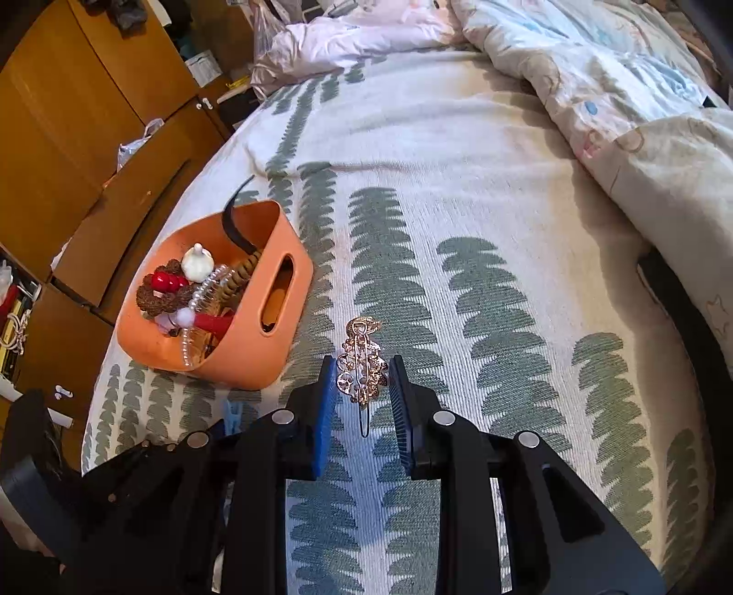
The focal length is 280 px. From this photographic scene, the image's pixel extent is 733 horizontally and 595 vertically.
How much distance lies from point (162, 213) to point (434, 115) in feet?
3.631

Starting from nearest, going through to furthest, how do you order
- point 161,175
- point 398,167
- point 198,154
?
point 398,167, point 161,175, point 198,154

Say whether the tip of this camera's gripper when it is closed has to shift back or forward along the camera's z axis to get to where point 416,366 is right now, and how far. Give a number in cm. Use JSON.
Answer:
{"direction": "forward", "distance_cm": 3.2}

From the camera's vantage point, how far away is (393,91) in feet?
1.398

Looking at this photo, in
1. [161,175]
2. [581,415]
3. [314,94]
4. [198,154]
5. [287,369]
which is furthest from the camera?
[198,154]

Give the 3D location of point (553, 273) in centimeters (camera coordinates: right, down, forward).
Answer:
(13.8, -1.5, 17.1)

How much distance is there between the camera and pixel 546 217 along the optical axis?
196 mm

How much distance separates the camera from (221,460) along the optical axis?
0.061 metres

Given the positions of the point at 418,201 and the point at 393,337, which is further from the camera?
the point at 418,201

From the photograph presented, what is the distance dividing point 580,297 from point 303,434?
0.639 feet

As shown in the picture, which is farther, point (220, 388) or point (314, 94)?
point (314, 94)

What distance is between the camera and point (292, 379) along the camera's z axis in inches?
7.19

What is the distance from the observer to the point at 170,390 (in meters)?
0.230

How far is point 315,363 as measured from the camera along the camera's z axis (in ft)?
0.591

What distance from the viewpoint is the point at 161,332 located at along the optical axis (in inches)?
10.36

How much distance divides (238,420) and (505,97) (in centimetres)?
49.6

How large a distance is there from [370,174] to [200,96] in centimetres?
161.0

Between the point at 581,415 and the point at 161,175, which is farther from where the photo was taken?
the point at 161,175

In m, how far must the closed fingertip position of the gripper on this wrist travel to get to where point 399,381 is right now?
0.034

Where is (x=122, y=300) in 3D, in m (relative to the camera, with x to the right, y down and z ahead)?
(-0.879, 0.021, 0.765)

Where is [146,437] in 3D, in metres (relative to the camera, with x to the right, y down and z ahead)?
(-0.226, 0.151, 0.206)

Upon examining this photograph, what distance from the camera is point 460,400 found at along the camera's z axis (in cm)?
14.5

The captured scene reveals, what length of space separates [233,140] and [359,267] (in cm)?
55.3

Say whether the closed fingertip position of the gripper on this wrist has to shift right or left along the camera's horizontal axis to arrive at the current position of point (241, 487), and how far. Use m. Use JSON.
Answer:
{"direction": "left", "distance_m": 0.028}

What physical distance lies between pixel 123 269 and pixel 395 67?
1.082 meters

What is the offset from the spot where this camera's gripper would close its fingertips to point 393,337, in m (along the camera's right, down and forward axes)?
(0.019, -0.010, 0.045)

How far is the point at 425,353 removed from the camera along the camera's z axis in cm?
16.4
